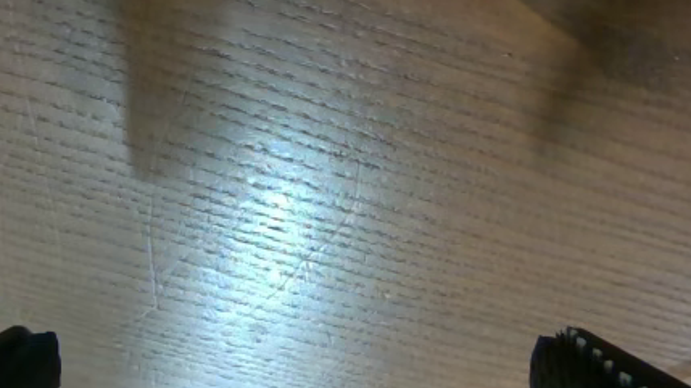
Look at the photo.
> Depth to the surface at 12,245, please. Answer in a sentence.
The surface at 12,245 is at a depth of 13.0 cm.
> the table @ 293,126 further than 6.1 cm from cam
Yep
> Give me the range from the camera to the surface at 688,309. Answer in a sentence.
Looking through the camera, the surface at 688,309 is about 15.6 cm away.
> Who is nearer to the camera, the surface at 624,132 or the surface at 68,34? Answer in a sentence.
Checking the surface at 624,132 against the surface at 68,34, the one with less depth is the surface at 68,34.
